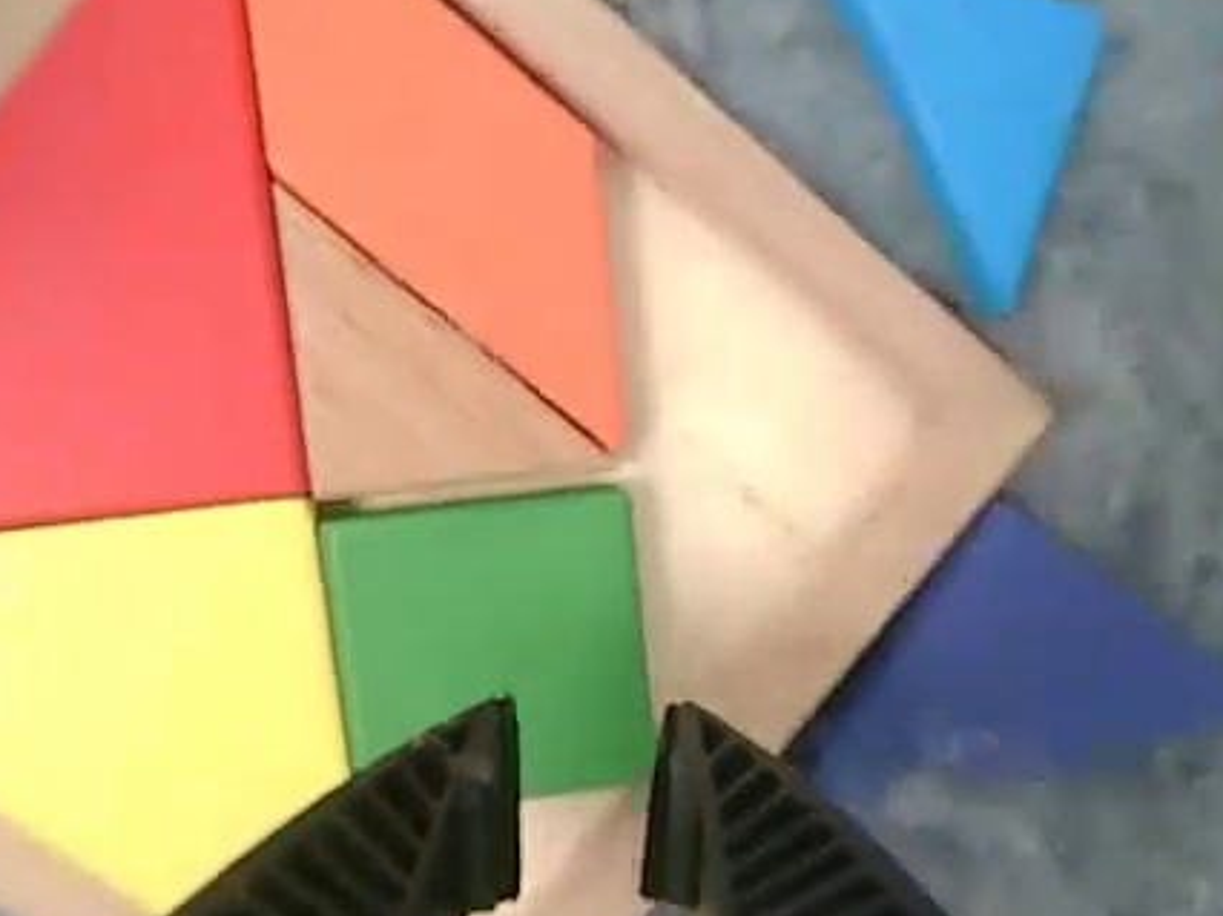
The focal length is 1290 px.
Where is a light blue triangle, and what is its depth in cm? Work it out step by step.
Pixel: (974, 78)
Endpoints: (905, 126), (1100, 34)
Apparent size = √((1100 - 905)² + (126 - 34)²) = 216 px
Actual size ≈ 2.4 cm
Distance from the camera = focal length · actual size / apparent size = 1290 · 2.4 / 216 = 14.3 cm
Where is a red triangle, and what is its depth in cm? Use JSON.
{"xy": [70, 305], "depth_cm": 14.4}
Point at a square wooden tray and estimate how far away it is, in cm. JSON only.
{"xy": [770, 437], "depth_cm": 15.8}
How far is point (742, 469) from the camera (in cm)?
15.8
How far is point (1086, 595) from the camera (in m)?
0.157
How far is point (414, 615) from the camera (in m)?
0.149
